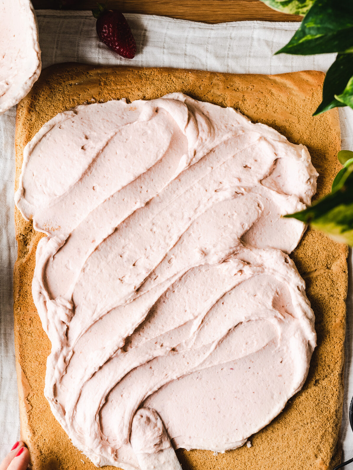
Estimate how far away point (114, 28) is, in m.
0.97
